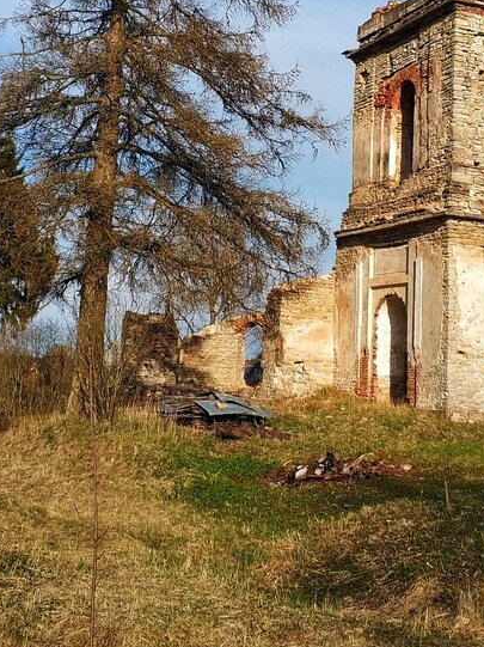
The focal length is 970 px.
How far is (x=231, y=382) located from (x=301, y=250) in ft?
23.2

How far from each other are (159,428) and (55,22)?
269 inches

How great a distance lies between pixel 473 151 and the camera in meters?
18.3

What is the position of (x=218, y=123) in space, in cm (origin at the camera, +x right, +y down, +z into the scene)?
(-39, -323, 1538)

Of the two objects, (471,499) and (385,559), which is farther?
(471,499)

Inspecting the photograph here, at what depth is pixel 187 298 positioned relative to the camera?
14.9 m

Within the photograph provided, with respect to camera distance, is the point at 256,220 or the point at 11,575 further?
the point at 256,220

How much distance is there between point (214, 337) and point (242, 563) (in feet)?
44.6

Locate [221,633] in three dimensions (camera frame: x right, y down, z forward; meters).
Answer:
(-0.13, 2.04, 6.87)

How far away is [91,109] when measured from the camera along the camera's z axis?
15429 mm

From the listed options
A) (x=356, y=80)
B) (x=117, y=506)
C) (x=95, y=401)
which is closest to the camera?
(x=117, y=506)

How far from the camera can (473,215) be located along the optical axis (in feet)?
59.0

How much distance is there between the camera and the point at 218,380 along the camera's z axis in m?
22.2

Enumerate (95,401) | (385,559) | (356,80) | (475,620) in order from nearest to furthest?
(475,620)
(385,559)
(95,401)
(356,80)

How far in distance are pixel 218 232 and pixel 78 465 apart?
456 cm

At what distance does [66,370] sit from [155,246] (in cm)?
229

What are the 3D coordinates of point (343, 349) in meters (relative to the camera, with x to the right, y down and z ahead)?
(2.23, 0.53, 21.48)

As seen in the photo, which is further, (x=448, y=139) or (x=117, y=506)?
(x=448, y=139)

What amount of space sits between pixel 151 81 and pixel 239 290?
3571 millimetres

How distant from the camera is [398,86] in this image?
20.8m

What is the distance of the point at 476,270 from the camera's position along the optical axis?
18.1 m

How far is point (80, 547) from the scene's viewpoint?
8.88 metres

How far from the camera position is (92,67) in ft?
48.5
